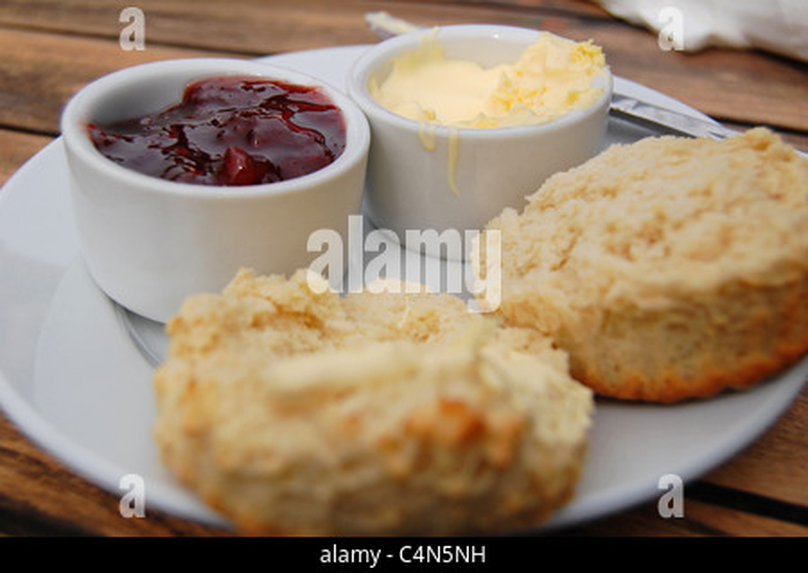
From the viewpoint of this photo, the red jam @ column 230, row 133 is 25.6 centimeters away.
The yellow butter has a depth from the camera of 29.4 centimeters.
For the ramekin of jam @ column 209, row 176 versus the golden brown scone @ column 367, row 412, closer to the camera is the golden brown scone.
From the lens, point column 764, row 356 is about 22.1 centimeters away.
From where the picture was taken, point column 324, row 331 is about 23.5 centimeters away.
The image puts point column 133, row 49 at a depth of 37.4 centimeters.
